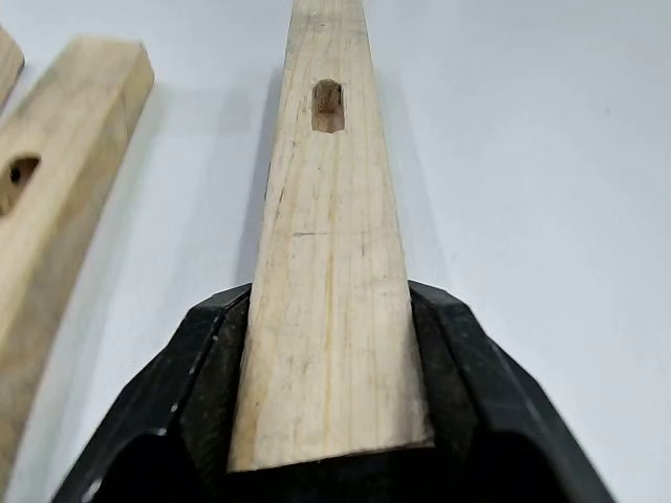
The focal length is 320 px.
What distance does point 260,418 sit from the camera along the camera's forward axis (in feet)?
0.219

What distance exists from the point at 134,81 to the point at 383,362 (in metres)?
0.172

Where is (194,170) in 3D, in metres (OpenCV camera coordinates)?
(-0.060, -0.044, 0.140)

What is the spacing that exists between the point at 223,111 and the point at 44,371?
0.445ft

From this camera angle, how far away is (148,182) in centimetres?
13.5

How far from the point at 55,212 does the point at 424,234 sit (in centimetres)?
13.0

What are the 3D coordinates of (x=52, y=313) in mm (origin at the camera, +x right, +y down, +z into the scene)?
(-89, 14, 101)

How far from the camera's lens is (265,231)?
94 millimetres

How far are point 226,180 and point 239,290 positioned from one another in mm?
69

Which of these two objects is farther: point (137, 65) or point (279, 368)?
point (137, 65)

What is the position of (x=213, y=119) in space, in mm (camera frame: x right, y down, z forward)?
(-60, -76, 160)

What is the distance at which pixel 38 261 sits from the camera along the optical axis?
0.098 metres

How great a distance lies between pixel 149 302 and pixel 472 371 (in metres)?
0.099

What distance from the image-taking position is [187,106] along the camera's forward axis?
0.545 ft

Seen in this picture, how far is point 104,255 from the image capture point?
0.375 ft

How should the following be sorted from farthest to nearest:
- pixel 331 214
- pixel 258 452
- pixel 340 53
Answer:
pixel 340 53 → pixel 331 214 → pixel 258 452

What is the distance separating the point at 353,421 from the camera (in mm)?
66

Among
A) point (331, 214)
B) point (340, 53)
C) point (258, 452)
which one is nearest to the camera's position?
point (258, 452)

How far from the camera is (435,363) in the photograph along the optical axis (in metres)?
0.066

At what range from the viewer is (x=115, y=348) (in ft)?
0.319

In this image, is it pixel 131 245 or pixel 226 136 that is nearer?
pixel 131 245

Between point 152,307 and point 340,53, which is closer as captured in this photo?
point 152,307

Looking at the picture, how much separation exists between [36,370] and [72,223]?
0.050m
